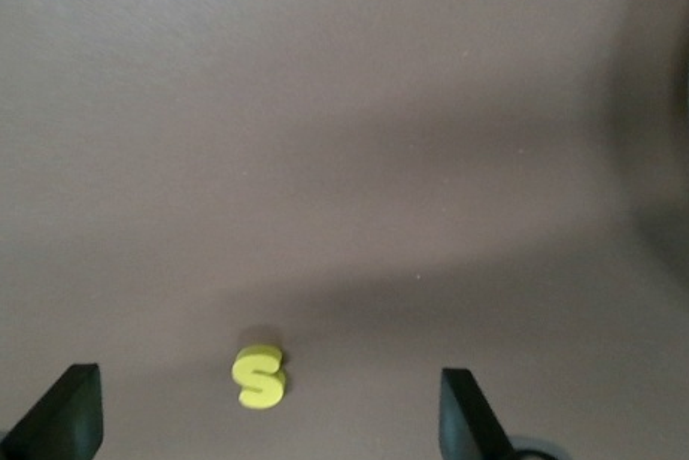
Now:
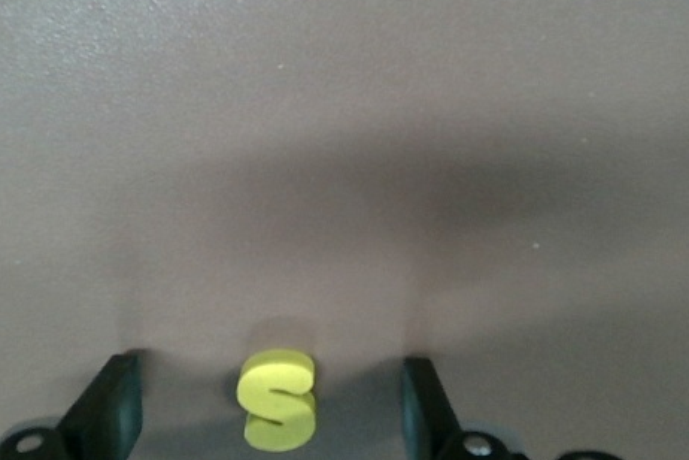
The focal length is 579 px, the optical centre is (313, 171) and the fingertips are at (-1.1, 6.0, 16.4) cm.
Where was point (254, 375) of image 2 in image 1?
[243, 362]
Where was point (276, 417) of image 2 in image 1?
[257, 386]
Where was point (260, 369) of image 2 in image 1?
[246, 358]
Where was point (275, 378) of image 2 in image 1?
[255, 363]
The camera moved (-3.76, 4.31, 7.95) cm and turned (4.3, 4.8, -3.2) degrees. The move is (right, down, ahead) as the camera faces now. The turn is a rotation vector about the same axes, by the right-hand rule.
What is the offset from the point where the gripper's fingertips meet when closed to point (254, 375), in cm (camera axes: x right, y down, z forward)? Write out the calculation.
Same point in image 1: (243, 362)
Lens distortion: small
With the camera's turn undone = (243, 362) rotated by (-4.3, -4.8, 3.2) degrees = (178, 409)
Parallax in x = 178 - 254 = -76 px
Pixels from centre = 178 - 313 = -135 px
Depth = (focal length × move right - pixels from centre × move ahead) / parallax = (579 × (-3.76) - (-135) × 7.95) / (-76) = (-2177.04 - (-1073.25)) / (-76) = -1103.79 / (-76) = 14.5 cm
Right of the camera = (x - centre x) × depth / focal length = (254 - 313) × 14.5 / 579 = -1.5 cm
Down from the camera = (y - centre y) × depth / focal length = (375 - 171) × 14.5 / 579 = 5.1 cm
From the fingertips = (right, down, depth) - fingertips = (-1.5, 5.1, 14.5) - (-1.1, 6.0, 16.4) = (-0.4, -0.9, -1.9) cm
If I closed now, would that point be between the fingertips? maybe
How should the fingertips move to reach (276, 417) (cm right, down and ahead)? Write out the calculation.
Same point in image 1: (257, 386)
Lens distortion: small
With the camera's turn undone = (257, 386) rotated by (-4.3, -4.8, 3.2) degrees = (191, 435)
Parallax in x = 191 - 276 = -85 px
Pixels from centre = 191 - 313 = -122 px
Depth = (focal length × move right - pixels from centre × move ahead) / parallax = (579 × (-3.76) - (-122) × 7.95) / (-85) = (-2177.04 - (-969.9)) / (-85) = -1207.14 / (-85) = 14.2 cm
Right of the camera = (x - centre x) × depth / focal length = (276 - 313) × 14.2 / 579 = -0.9 cm
Down from the camera = (y - centre y) × depth / focal length = (417 - 171) × 14.2 / 579 = 6.0 cm
From the fingertips = (right, down, depth) - fingertips = (-0.9, 6.0, 14.2) - (-1.1, 6.0, 16.4) = (0.2, 0.0, -2.2) cm
If I closed now, would that point be between the fingertips? yes
